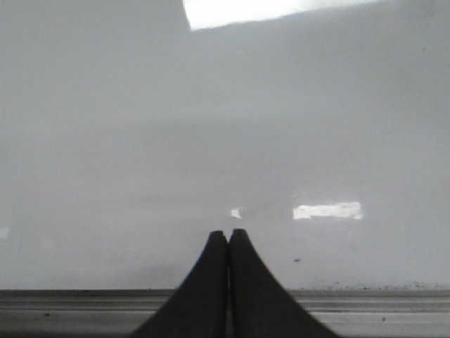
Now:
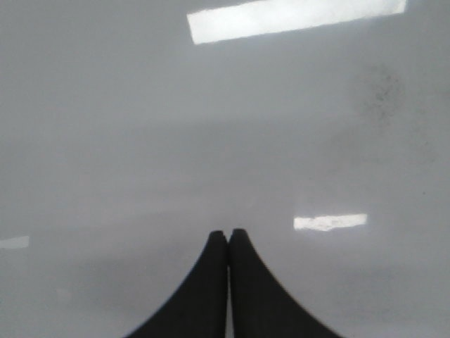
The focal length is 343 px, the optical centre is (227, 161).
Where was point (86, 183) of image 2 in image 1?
[46, 52]
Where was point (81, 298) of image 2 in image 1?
[41, 179]
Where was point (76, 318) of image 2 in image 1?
[35, 201]
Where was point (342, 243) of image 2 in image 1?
[333, 110]
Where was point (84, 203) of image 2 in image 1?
[43, 74]
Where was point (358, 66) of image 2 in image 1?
out of view
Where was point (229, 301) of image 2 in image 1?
on the gripper
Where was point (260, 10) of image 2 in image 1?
out of view
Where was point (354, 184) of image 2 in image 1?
[349, 43]
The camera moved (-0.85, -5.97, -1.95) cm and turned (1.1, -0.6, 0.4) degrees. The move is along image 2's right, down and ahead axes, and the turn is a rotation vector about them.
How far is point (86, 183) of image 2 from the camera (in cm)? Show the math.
Match in image 1: (46, 52)
Lens distortion: small
With the camera's turn undone = (46, 52) rotated by (-1.1, 0.6, -0.4) degrees = (51, 61)
Parallax in y = 61 - 183 = -122 px
Pixels from centre = 61 - 161 = -100 px
Depth = (focal length * move down - pixels from centre * move ahead) / parallax = (343 * (-5.97) - (-100) * (-1.95)) / (-122) = (-2047.71 - 195) / (-122) = -2242.71 / (-122) = 18.4 cm
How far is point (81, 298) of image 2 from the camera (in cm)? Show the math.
Match in image 1: (41, 179)
Lens distortion: small
With the camera's turn undone = (41, 179) rotated by (-1.1, 0.6, -0.4) degrees = (46, 187)
Parallax in y = 187 - 298 = -111 px
Pixels from centre = 187 - 161 = 26 px
Depth = (focal length * move down - pixels from centre * move ahead) / parallax = (343 * (-5.97) - 26 * (-1.95)) / (-111) = (-2047.71 - (-50.7)) / (-111) = -1997.01 / (-111) = 18.0 cm
